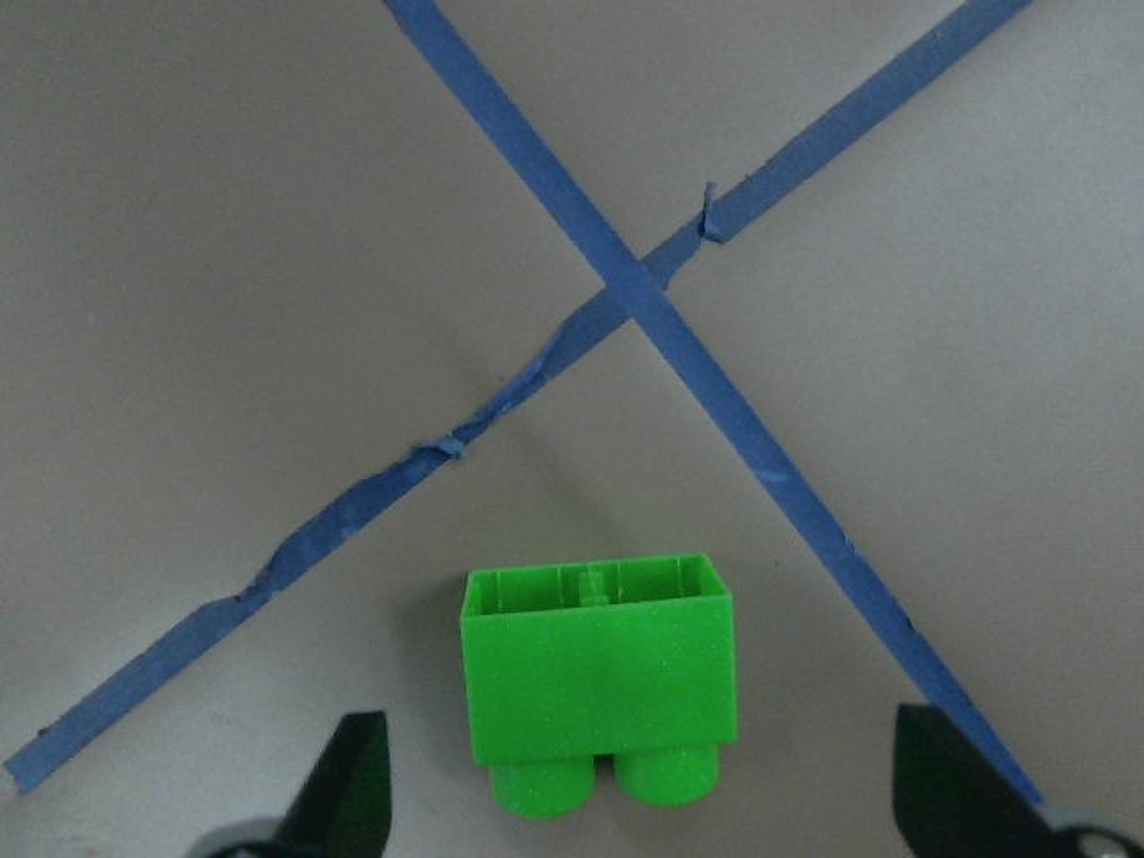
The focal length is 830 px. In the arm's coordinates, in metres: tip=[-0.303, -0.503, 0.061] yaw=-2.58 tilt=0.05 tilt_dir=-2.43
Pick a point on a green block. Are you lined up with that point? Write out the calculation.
Green block: pixel (605, 656)
Spot straight below the gripper: (621, 669)
Gap right in the picture ≈ -0.004 m
Gap up in the picture ≈ 0.004 m
Picture right, in the arm's axes = (cos(yaw), sin(yaw)) = (cos(-2.58), sin(-2.58)) = (-0.846, -0.533)
Picture up, in the arm's axes = (-sin(yaw), cos(yaw)) = (0.533, -0.846)
Move = gap right × picture right + gap up × picture up = -0.004 × (-0.846, -0.533) + 0.004 × (0.533, -0.846) = (0.006, -0.001) m
Target = tip + move = (-0.303, -0.503) + (0.006, -0.001) = (-0.297, -0.504) m
Distance to move = √(0.006² + (-0.001)²) = 0.006 m
Lined up (within 0.02 m)? 0.006 < 0.02, so yes
